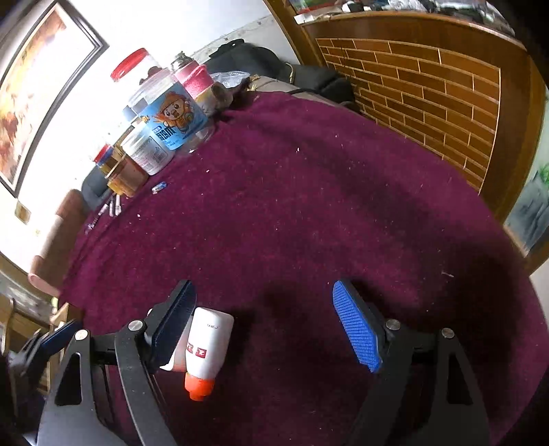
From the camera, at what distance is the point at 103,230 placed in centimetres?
41.7

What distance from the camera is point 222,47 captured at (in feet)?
3.467

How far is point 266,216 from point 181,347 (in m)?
0.125

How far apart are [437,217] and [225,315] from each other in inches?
5.64

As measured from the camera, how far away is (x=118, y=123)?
121.6 centimetres

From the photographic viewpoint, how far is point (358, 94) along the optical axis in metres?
0.804

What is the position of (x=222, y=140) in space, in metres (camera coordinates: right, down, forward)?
(-0.065, -0.131, 0.308)

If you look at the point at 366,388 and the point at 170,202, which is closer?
the point at 366,388

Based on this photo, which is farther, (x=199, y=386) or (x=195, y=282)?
(x=195, y=282)

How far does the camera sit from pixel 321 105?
0.209 m

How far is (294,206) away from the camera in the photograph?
0.172m

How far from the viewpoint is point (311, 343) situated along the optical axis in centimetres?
10.8

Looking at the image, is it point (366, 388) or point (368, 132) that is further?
point (368, 132)

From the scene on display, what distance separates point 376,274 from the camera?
0.110 m

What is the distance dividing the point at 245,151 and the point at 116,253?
278 mm

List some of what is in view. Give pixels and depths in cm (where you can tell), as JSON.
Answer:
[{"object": "white glue bottle", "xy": [206, 347], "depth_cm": 10.8}, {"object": "maroon tablecloth", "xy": [309, 223], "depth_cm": 15.5}, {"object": "red-lidded jar", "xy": [134, 69], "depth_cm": 23.1}, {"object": "blue-labelled jar", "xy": [172, 120], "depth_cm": 29.8}, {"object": "brick-patterned wooden counter", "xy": [429, 96]}]

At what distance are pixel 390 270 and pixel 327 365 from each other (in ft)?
0.215

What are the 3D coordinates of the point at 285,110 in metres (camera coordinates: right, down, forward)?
(0.026, -0.140, 0.233)
